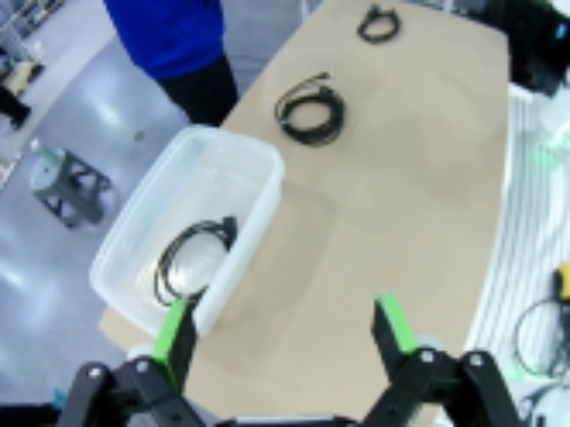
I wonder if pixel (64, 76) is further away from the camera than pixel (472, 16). Yes.
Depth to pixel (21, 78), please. Approximately 262 centimeters.
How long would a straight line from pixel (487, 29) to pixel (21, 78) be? Approximately 431 centimeters.
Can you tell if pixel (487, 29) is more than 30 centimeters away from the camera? Yes.
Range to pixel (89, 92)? Approximately 238 centimeters.
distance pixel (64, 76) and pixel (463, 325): Approximately 378 centimeters.
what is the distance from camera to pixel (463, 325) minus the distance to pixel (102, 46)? Approximately -229 centimeters.
